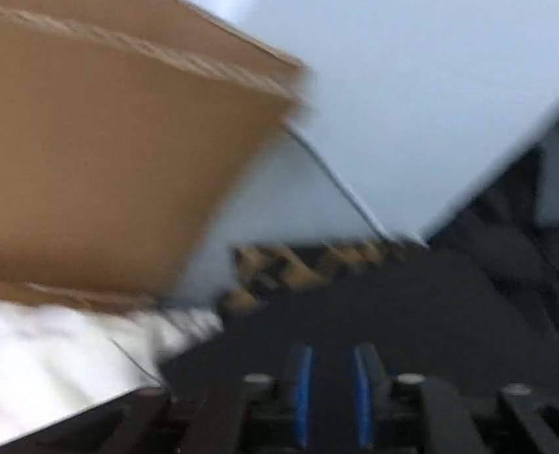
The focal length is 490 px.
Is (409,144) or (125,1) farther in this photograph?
(409,144)

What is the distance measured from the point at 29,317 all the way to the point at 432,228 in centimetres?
33.8

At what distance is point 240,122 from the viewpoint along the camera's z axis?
247 mm

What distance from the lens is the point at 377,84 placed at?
281 mm

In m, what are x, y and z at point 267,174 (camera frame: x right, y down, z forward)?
(-0.008, -0.035, 0.325)

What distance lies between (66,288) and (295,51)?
0.22 metres

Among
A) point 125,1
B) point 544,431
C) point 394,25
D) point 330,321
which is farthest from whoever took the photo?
point 330,321

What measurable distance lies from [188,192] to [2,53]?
0.14 metres

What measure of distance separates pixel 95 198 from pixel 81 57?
97 millimetres

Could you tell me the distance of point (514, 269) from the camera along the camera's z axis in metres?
0.45

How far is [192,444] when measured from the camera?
68 mm

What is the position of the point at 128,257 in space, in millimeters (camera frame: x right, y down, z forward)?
(-102, 21, 318)

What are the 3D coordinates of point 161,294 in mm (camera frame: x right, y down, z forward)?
(-88, 50, 353)

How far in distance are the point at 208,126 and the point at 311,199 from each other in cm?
12.7

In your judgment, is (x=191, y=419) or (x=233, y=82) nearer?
(x=191, y=419)

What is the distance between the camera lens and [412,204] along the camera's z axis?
38.6 centimetres

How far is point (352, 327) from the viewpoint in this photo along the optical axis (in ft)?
0.99

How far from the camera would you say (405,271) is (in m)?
0.35

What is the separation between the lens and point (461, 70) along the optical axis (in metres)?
0.28

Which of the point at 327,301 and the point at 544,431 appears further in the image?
the point at 327,301

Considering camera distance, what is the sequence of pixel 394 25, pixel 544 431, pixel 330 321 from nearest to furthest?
pixel 544 431 < pixel 394 25 < pixel 330 321

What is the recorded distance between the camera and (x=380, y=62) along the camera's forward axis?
0.877 ft

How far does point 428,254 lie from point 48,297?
28.2cm
